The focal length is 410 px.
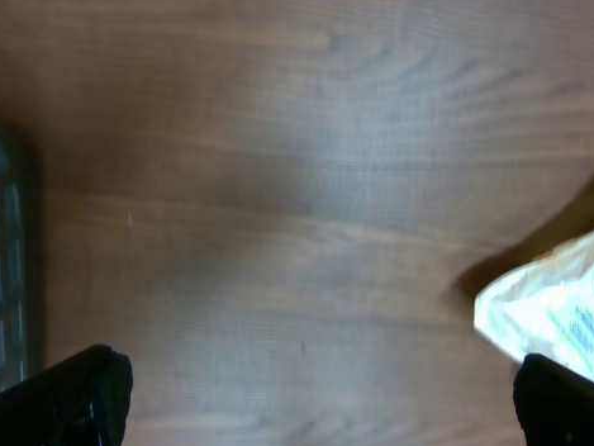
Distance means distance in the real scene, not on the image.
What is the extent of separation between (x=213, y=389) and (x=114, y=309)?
0.308 ft

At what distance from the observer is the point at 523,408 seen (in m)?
0.089

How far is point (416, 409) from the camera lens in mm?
331

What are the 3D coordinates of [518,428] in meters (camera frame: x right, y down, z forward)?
(0.192, 0.179, 0.344)

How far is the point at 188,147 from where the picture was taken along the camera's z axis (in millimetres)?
273

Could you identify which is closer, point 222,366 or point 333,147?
point 333,147

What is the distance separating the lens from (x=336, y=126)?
0.277 meters

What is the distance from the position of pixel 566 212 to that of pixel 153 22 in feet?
1.045

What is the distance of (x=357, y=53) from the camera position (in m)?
0.268

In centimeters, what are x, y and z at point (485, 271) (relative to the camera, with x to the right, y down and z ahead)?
(14.5, 3.7, 30.8)

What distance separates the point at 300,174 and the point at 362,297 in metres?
0.103

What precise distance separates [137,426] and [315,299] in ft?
0.549

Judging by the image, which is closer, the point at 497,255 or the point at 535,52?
the point at 535,52

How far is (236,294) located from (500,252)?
201 mm

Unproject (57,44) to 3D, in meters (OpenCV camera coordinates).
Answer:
(-0.145, -0.108, 0.255)

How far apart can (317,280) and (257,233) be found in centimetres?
5.5

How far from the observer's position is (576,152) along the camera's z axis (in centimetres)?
29.3

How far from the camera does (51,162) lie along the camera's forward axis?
0.270 m

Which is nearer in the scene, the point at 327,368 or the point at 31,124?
the point at 31,124

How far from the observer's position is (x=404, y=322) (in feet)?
1.025

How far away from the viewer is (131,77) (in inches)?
10.31
